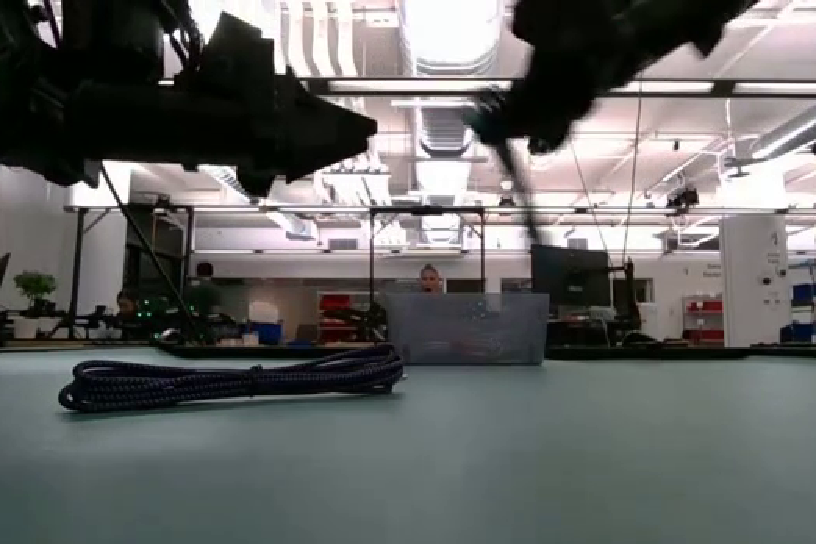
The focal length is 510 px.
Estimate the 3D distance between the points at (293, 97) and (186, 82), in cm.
7.6
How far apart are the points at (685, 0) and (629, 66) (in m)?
0.064
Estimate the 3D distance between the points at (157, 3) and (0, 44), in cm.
11.0
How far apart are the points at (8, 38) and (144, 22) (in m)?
0.096
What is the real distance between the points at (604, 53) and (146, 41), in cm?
32.2
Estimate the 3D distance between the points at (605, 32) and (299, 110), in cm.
22.0
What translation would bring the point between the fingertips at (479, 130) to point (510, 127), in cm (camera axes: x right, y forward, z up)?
2.5, -0.5, 0.1
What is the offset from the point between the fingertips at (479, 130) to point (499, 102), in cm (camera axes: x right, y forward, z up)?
1.6, -1.1, 2.0
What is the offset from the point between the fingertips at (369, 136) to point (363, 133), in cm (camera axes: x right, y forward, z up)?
-0.1, -2.7, -0.5
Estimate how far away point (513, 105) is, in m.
0.411
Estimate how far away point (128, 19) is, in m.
0.359
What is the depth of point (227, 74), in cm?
36.9
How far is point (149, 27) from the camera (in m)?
0.371
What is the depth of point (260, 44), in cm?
31.4
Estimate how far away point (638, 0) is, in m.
0.408
